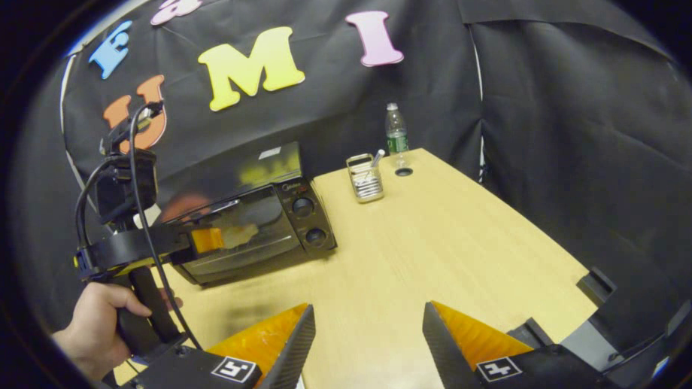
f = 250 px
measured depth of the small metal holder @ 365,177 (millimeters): 624
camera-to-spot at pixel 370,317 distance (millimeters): 330
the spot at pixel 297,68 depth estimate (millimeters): 735
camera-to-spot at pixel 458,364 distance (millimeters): 66
